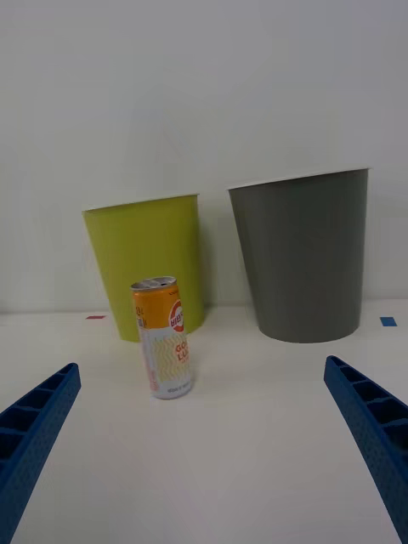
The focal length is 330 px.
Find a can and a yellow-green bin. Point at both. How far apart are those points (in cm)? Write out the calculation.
Can: at (159, 312), depth ≈ 35.5 cm
Yellow-green bin: at (125, 246), depth ≈ 50.0 cm
Difference across the image ≈ 10.7 cm
Depth difference = 50.0 - 35.5 = 14.5 cm
Distance = √(difference across the image² + depth difference²) = √(10.7² + 14.5²) = 18.0 cm
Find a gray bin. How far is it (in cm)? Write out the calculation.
Position in the image: (303, 257)
Edge pixels: (297, 176), (321, 341)
Span in the image = √((321 - 297)² + (341 - 176)²) = 167 px
Real span ≈ 22.7 cm
Depth = focal length · real span / span in the image = 330 · 22.7 / 167 = 44.9 cm
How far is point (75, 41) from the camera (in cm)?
61.7
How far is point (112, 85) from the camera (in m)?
0.624
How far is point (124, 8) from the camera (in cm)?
57.9
